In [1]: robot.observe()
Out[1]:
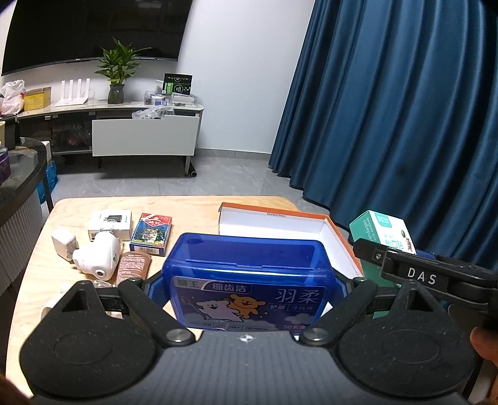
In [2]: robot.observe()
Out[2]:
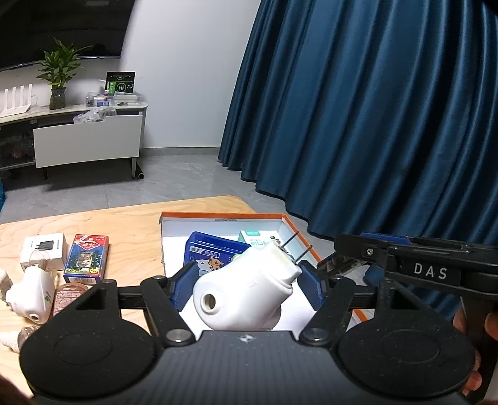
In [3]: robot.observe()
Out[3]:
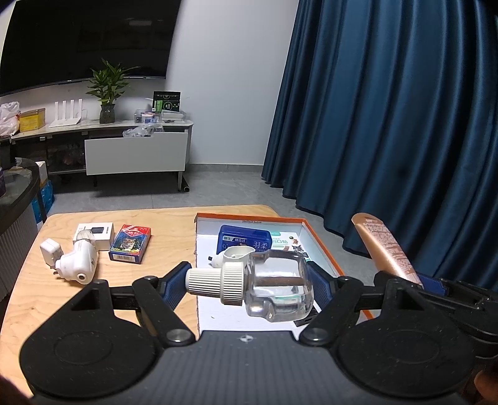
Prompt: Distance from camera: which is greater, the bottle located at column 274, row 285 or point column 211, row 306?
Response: point column 211, row 306

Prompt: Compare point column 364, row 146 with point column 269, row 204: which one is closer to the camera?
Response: point column 364, row 146

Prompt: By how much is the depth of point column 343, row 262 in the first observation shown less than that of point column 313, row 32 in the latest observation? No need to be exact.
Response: 82 cm

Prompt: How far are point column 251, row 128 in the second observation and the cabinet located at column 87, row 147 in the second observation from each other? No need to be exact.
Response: 105 cm

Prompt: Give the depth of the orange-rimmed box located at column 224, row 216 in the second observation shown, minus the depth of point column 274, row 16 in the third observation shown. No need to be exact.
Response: -90 cm

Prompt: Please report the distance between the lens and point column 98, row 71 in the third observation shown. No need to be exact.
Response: 104 cm

